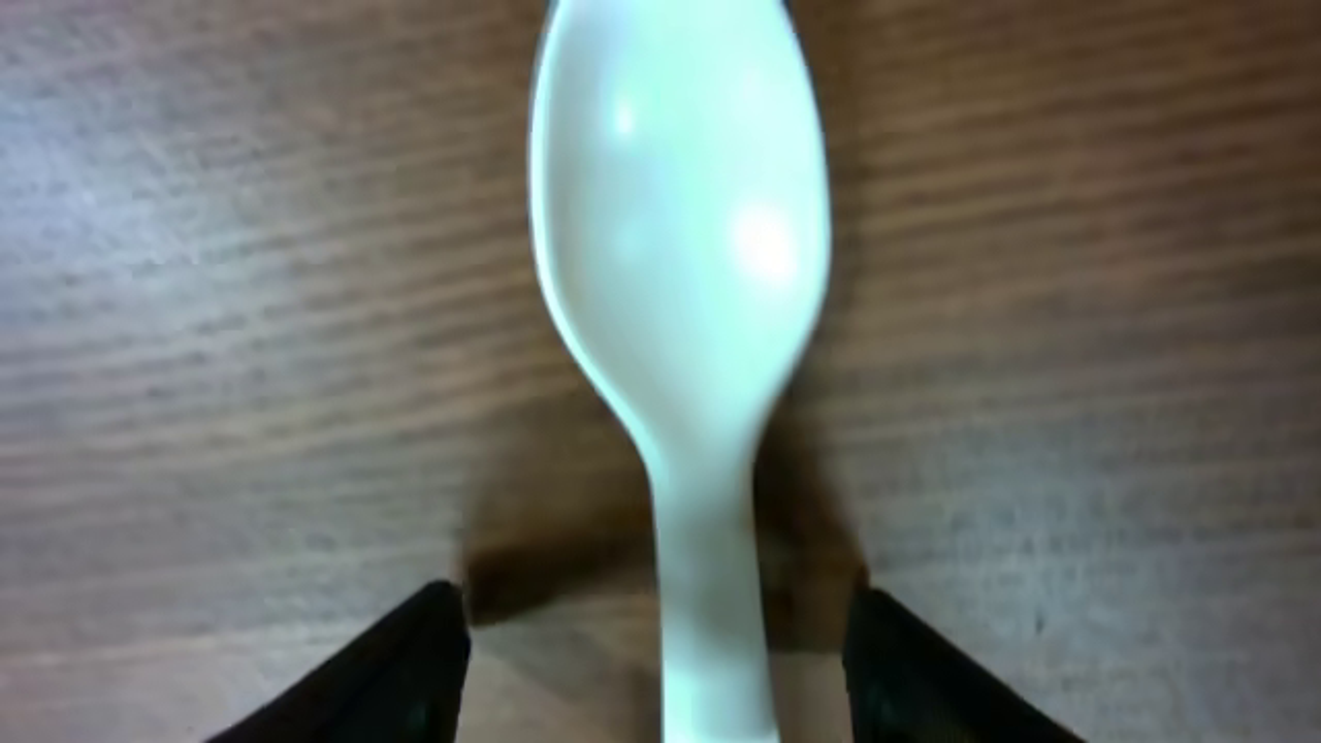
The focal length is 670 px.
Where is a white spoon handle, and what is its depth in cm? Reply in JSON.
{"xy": [713, 630], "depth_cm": 8.8}
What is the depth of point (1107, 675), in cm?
10.0
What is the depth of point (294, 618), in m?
0.103
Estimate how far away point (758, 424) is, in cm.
8.5
